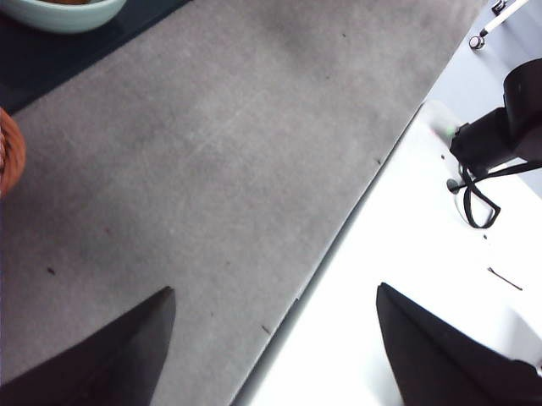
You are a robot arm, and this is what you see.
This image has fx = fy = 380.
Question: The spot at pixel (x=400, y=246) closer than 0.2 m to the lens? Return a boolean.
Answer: false

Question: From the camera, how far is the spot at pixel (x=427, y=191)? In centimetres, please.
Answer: 43.5 cm.

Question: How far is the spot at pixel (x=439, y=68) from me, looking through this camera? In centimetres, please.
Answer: The camera is 52.1 cm from the spot at pixel (x=439, y=68).

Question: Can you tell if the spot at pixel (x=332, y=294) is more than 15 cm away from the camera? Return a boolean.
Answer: true

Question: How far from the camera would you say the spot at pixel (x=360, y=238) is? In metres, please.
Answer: The depth is 0.373 m.

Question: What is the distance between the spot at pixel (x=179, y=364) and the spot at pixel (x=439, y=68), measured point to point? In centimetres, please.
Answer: They're about 48.1 cm apart.

